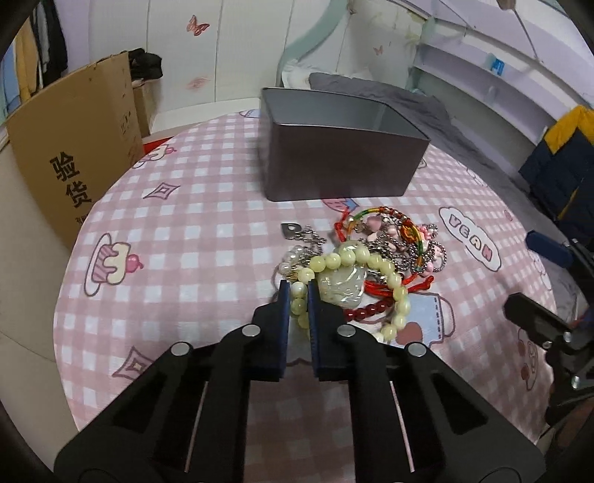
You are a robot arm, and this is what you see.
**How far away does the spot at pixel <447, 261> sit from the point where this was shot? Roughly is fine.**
17 cm

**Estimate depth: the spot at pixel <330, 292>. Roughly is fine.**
13 cm

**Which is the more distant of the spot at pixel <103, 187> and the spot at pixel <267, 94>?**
The spot at pixel <103, 187>

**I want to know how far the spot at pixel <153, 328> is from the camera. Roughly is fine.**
10 cm

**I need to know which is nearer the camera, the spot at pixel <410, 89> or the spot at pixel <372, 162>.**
The spot at pixel <372, 162>

